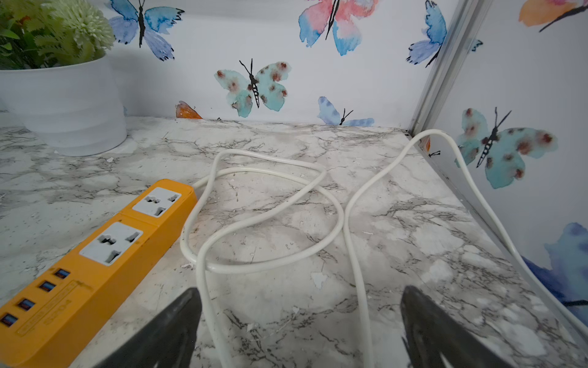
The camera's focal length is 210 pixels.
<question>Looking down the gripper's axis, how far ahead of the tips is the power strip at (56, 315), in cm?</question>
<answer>1.9</answer>
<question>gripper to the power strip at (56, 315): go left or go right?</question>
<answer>left</answer>
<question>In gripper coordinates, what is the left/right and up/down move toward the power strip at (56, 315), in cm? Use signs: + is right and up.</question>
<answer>-15.6, -4.3</answer>
